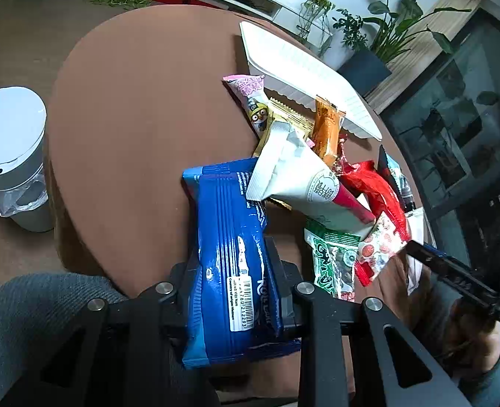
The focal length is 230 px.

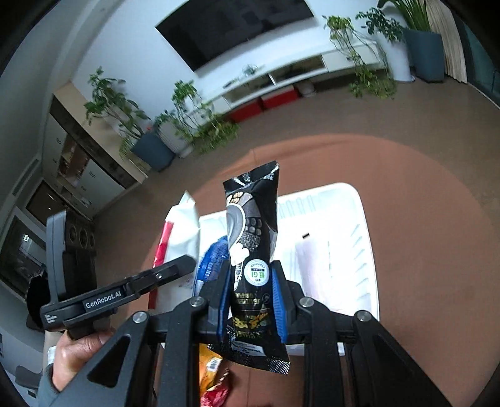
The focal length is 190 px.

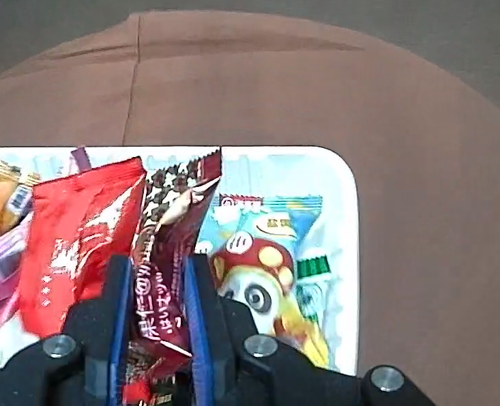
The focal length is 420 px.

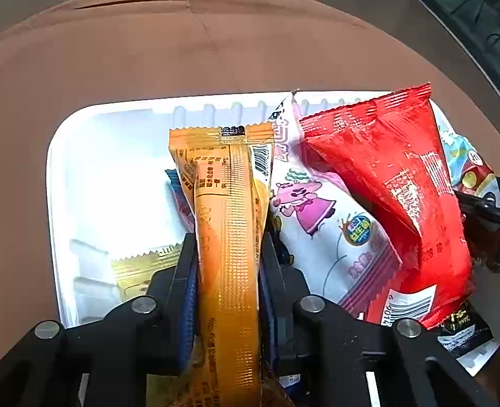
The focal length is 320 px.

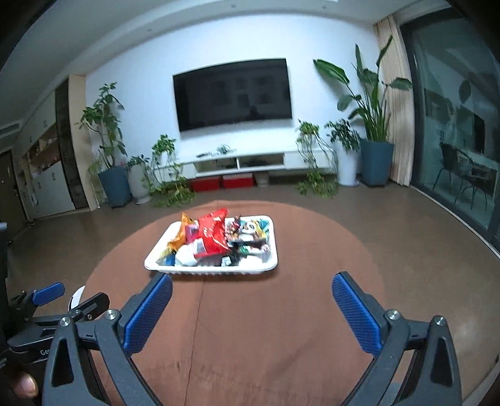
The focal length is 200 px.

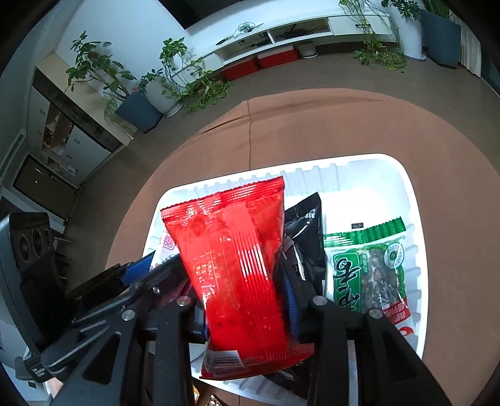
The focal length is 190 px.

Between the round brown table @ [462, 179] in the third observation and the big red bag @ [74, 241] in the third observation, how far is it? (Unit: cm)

Around 23.3 cm.

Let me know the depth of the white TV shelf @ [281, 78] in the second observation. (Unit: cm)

Approximately 137.5 cm.

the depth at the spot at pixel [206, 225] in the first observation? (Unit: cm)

Approximately 10.8 cm.

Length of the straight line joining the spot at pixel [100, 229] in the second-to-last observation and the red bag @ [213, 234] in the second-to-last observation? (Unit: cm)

Just about 203.5 cm.

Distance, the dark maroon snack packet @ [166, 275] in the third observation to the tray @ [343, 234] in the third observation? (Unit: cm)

Around 12.0 cm, point to point.

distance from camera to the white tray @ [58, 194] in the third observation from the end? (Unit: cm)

The white tray @ [58, 194] in the third observation from the end sits about 10.6 cm away.

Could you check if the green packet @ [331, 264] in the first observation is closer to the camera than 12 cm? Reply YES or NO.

NO

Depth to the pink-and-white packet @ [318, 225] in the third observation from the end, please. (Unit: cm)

Maybe 10.5 cm.

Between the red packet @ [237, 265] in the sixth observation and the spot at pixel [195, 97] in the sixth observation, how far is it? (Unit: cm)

Best guess: 194.2 cm.

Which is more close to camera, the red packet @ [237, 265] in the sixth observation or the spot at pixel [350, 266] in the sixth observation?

The red packet @ [237, 265] in the sixth observation, by the look of it.

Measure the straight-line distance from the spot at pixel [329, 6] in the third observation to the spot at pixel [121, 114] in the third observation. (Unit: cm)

About 98.5 cm.

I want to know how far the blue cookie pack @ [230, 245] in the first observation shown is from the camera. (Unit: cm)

Approximately 10.2 cm.

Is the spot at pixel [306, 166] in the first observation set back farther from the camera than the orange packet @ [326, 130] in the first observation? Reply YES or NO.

NO

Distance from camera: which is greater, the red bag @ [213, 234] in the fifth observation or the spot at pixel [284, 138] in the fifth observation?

It's the spot at pixel [284, 138] in the fifth observation.

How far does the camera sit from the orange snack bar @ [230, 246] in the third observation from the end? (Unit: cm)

9.2 cm, roughly.

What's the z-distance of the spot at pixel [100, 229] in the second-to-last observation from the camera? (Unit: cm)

The depth is 165.2 cm.

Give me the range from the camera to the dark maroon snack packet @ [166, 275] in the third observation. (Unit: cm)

It's 11.9 cm away.

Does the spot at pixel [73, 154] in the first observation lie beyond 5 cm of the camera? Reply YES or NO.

YES

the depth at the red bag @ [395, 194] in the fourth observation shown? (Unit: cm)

10.5 cm from the camera.

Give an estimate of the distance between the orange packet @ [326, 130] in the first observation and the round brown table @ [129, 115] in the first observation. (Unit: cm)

It's about 18.0 cm.

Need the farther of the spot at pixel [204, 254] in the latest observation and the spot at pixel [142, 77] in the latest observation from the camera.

That's the spot at pixel [142, 77] in the latest observation.

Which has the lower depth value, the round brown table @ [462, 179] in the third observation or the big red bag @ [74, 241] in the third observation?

the big red bag

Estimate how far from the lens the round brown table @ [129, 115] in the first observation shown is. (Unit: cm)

Maybe 14.5 cm.

